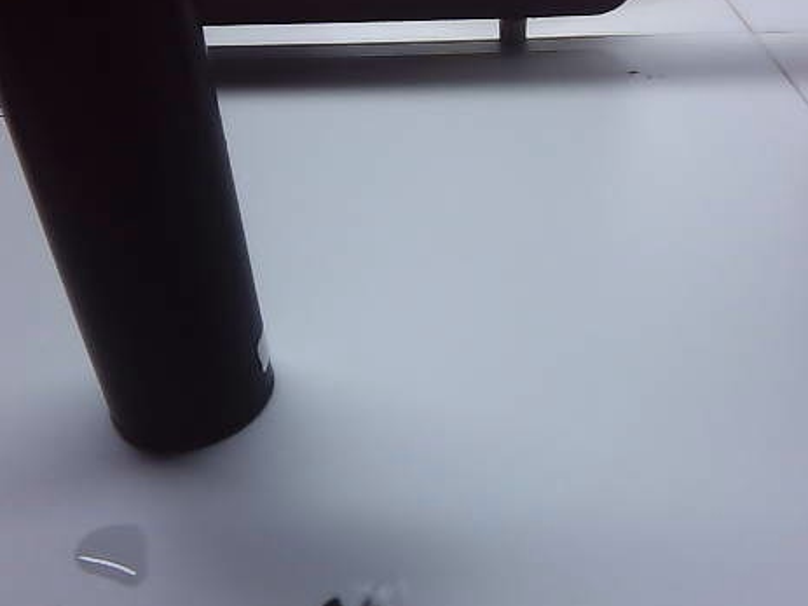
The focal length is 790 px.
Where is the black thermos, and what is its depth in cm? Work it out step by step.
Pixel: (130, 192)
Edge pixels: (24, 174), (216, 99)
Size in the image = sqrt((216 - 24)^2 + (174 - 99)^2) = 206 px
Actual size: about 6.3 cm
Depth = focal length * actual size / size in the image = 790 * 6.3 / 206 = 24.2 cm
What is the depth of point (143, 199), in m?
0.248
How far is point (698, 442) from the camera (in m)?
0.296
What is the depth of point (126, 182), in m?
0.243
